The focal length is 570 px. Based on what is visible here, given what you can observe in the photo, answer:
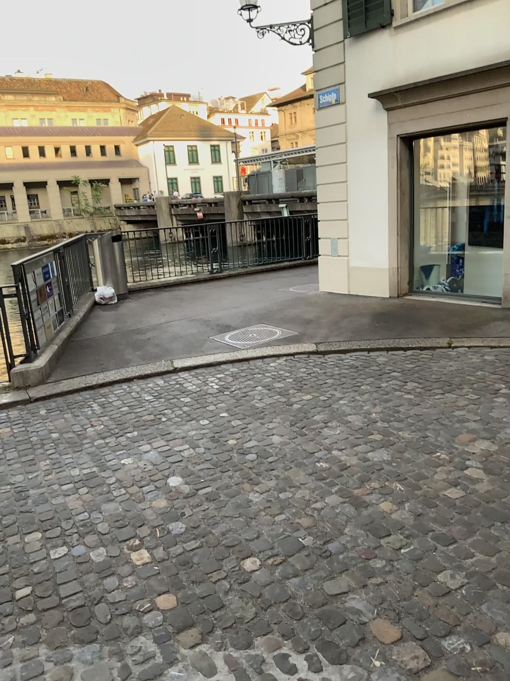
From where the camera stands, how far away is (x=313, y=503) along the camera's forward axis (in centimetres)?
295

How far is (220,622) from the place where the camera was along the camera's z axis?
2.16m

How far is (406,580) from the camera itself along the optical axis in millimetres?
2279

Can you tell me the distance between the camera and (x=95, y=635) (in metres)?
2.16

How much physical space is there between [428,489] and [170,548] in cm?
134

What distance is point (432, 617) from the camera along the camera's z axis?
2066mm

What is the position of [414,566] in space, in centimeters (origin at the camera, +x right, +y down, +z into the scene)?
(66, 95, 236)

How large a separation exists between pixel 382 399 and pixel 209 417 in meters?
1.34

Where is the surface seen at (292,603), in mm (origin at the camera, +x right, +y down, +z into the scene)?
(141, 1034, 2215)

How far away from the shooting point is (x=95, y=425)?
450 centimetres

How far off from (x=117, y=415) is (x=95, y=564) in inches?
85.3

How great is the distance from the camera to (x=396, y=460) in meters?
3.33

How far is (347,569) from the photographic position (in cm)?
238

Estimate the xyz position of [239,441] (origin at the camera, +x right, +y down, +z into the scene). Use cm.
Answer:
(-12, 70, 387)

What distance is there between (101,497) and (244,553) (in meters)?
1.11

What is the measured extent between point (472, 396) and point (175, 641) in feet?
9.62

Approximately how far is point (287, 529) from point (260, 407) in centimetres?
180

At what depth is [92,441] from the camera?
418cm
